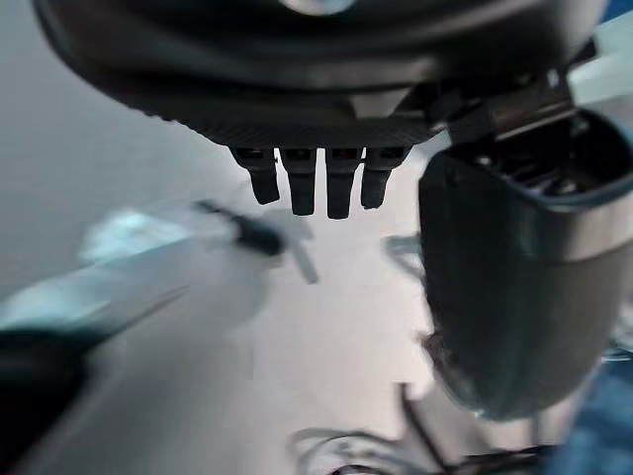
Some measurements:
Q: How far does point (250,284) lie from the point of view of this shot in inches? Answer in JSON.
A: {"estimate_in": 25.1}
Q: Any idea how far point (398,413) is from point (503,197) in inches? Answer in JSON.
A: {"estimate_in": 32.2}
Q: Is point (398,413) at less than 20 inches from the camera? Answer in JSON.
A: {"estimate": false}
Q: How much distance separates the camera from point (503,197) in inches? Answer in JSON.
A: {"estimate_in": 4.7}
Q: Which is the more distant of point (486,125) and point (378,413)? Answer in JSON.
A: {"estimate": "point (378,413)"}
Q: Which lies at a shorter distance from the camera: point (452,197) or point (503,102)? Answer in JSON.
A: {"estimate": "point (503,102)"}
